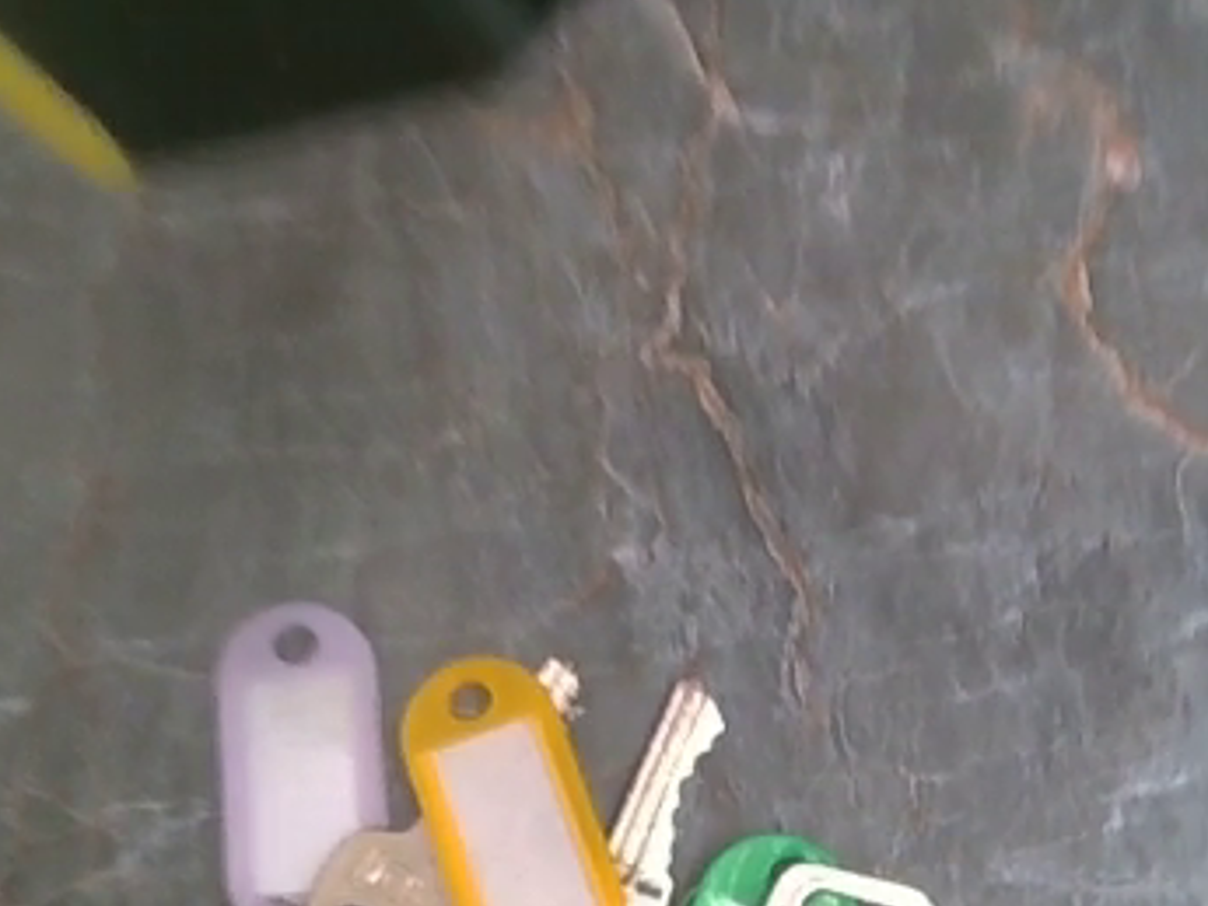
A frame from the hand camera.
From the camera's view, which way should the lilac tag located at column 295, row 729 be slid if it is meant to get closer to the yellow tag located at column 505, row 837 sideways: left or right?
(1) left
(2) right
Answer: (2) right
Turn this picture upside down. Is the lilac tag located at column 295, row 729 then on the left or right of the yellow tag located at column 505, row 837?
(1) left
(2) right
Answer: (2) right
